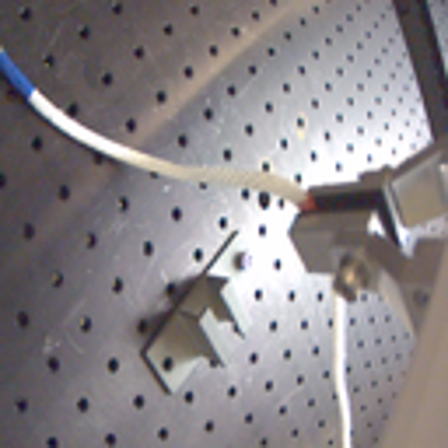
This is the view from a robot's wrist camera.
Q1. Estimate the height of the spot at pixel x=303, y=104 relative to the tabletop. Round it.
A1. It's 0 cm up.

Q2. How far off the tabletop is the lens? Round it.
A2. It's 20 cm up.

